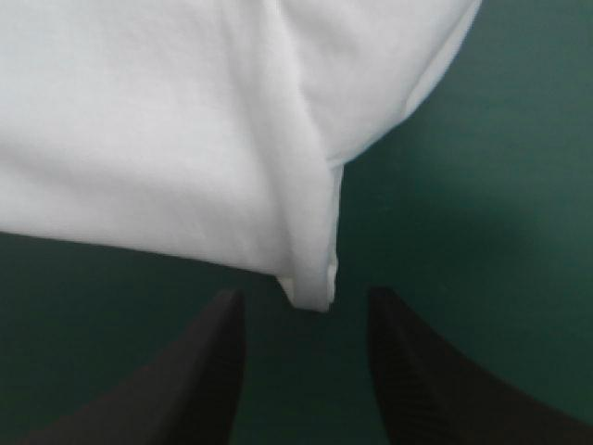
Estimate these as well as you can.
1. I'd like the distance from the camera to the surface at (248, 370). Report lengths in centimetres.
16.3 centimetres
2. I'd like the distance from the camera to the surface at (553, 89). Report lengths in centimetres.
12.7 centimetres
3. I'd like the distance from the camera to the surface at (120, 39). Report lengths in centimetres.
13.5 centimetres
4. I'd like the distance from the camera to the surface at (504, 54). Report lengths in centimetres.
12.6 centimetres
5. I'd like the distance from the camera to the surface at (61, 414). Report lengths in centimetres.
17.9 centimetres
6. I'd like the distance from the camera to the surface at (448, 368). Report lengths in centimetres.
8.0 centimetres
